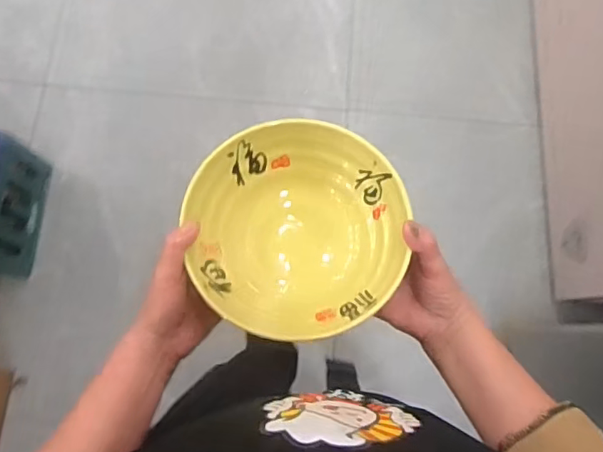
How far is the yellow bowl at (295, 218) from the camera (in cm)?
51.0
